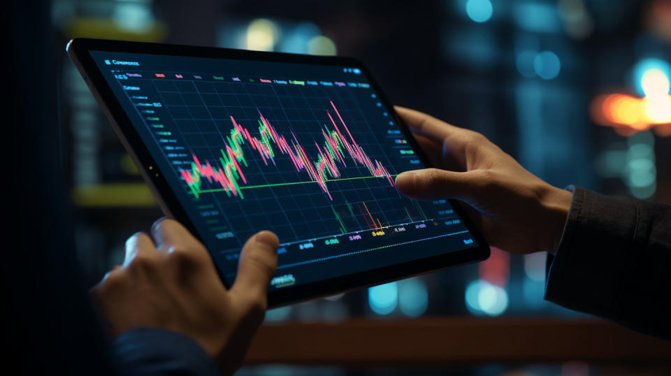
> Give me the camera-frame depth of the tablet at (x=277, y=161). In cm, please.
47.3 cm
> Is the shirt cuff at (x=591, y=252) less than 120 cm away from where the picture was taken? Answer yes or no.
yes
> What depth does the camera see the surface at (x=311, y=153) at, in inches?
19.5 in
